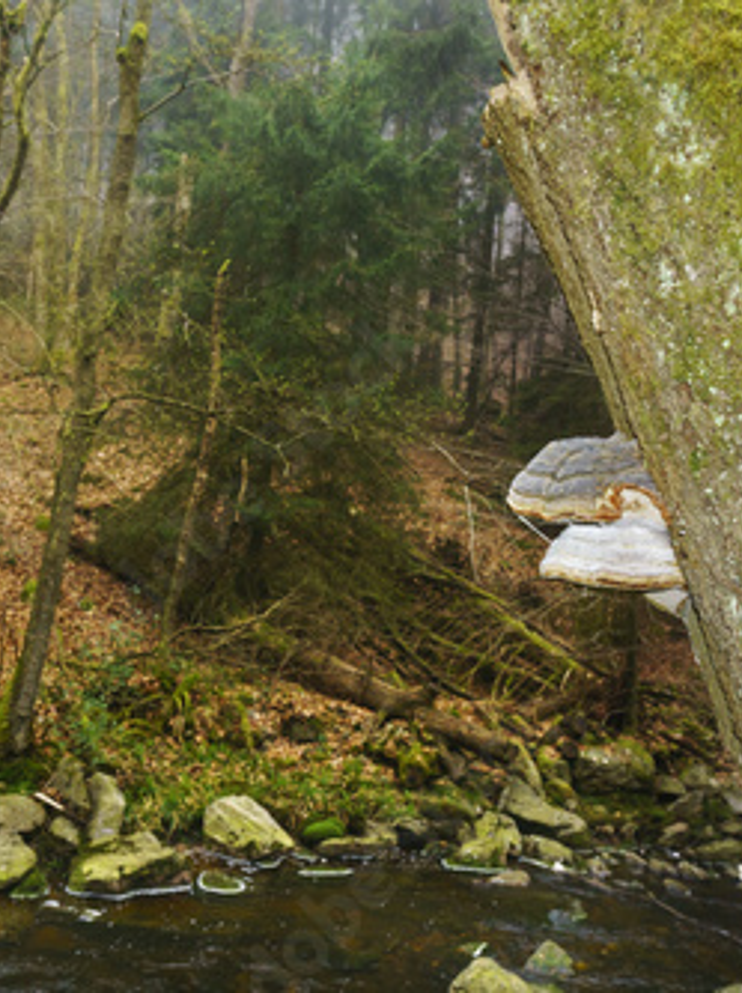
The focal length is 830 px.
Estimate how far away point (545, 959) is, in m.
5.703
